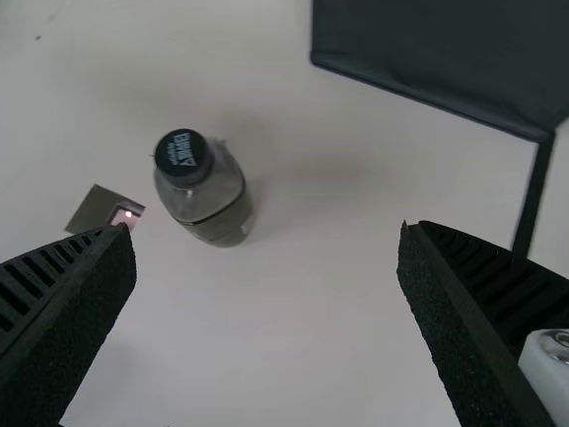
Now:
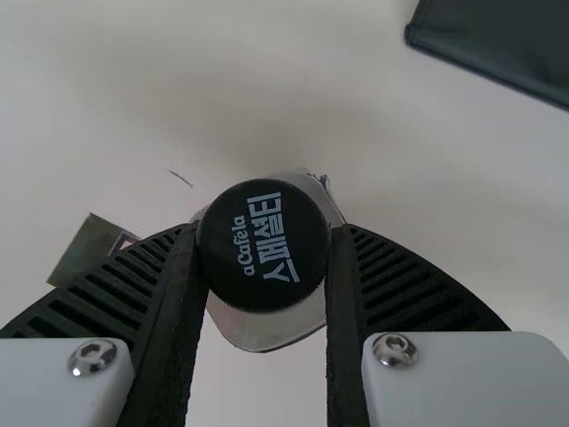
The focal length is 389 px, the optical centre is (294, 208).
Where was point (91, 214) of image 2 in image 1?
[95, 185]
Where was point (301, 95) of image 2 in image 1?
[239, 101]
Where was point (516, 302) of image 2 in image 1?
[385, 229]
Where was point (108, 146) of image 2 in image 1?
[107, 140]
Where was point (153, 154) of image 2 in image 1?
[138, 144]
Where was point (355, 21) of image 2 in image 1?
[277, 50]
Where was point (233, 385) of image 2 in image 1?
[191, 290]
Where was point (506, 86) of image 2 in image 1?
[381, 88]
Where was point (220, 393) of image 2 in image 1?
[183, 297]
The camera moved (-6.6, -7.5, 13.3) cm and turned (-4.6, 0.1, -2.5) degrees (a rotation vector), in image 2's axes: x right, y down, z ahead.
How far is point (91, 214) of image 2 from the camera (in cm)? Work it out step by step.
Match in image 1: (95, 185)
Lens distortion: small
Without the rotation = (95, 185) rotated by (4.6, -0.1, 2.5) degrees = (94, 145)
Disparity in y = 145 − 214 = -69 px
Pixels from centre = 145 − 208 = -63 px
Depth = (focal length × move down − pixels from centre × move ahead) / disparity = (389 × (-7.5) − (-63) × 13.3) / (-69) = (-2917.5 − (-837.9)) / (-69) = -2079.6 / (-69) = 30.1 cm
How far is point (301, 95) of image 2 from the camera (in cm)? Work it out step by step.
Match in image 1: (239, 101)
Lens distortion: small
Without the rotation = (239, 101) rotated by (4.6, -0.1, 2.5) degrees = (242, 64)
Disparity in x = 242 − 301 = -59 px
Pixels from centre = 242 − 294 = -52 px
Depth = (focal length × move right − pixels from centre × move ahead) / disparity = (389 × (-6.6) − (-52) × 13.3) / (-59) = (-2567.4 − (-691.6)) / (-59) = -1875.8 / (-59) = 31.8 cm
